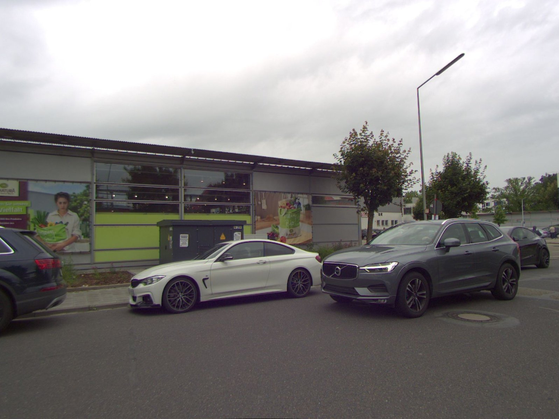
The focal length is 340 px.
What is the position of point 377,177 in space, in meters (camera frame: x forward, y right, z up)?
(17.16, 4.79, 1.49)

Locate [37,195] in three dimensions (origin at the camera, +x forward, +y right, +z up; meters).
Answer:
(12.92, -9.33, 0.54)

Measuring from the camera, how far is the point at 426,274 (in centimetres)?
595

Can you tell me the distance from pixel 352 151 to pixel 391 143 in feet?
8.49

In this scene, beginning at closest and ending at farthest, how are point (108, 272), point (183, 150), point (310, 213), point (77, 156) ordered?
point (108, 272)
point (77, 156)
point (183, 150)
point (310, 213)

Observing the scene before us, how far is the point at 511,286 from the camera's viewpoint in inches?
288

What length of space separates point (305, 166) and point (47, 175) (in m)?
12.5

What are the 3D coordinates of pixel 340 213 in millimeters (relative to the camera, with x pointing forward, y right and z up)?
(21229, 3734, -260)

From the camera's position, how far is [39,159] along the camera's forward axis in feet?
42.8

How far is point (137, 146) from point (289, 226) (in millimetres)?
8757

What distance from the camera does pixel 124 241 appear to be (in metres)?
14.6

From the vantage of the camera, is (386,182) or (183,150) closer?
(183,150)

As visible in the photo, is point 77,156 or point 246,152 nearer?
point 77,156

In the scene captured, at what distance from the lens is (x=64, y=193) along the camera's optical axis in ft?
43.9

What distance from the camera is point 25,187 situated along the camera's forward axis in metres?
12.7

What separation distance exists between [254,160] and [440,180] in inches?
558

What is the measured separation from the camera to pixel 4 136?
483 inches

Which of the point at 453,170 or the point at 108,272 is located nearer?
the point at 108,272

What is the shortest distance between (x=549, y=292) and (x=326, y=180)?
45.6 feet

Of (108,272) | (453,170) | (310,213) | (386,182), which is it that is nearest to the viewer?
(108,272)

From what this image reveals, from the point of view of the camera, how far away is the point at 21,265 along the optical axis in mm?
5171

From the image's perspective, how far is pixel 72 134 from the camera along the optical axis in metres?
13.6

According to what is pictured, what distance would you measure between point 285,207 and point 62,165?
10705 mm
